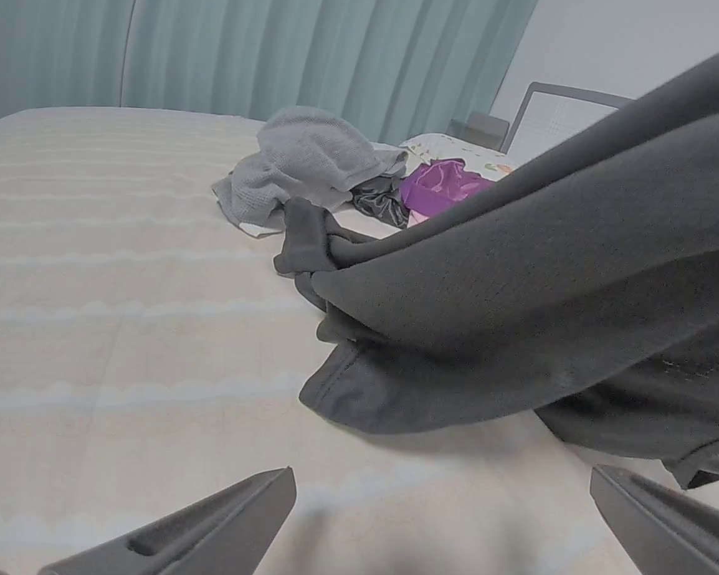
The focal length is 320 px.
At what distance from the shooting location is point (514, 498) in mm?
145

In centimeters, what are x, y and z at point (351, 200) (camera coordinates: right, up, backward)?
(-1.6, 13.6, -51.0)

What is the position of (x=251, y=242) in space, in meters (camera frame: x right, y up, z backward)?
(-0.111, 0.046, -0.335)

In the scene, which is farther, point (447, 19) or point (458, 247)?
point (447, 19)

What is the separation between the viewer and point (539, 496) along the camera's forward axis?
0.479ft

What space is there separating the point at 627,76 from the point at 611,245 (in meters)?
1.19

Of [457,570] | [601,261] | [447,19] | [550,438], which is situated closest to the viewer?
[601,261]

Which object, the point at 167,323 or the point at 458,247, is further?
the point at 167,323

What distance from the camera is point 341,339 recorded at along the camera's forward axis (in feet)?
0.75

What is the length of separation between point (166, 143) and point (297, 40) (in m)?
0.94

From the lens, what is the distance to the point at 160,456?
14.2cm

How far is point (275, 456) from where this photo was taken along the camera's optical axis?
15.5 cm

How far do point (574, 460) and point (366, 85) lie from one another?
1.56 m

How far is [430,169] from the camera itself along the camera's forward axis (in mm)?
462

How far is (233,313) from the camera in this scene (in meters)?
0.24

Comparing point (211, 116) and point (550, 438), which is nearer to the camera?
point (550, 438)

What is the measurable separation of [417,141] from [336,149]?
84.8 centimetres

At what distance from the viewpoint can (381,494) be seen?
0.474ft

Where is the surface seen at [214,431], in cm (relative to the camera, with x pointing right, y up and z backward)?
(-8.0, -7.4, -16.1)

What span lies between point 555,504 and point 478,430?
6.8cm

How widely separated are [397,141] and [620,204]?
1.62m

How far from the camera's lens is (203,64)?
1.19 metres

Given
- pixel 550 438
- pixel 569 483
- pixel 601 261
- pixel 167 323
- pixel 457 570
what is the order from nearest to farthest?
pixel 601 261 → pixel 457 570 → pixel 569 483 → pixel 550 438 → pixel 167 323
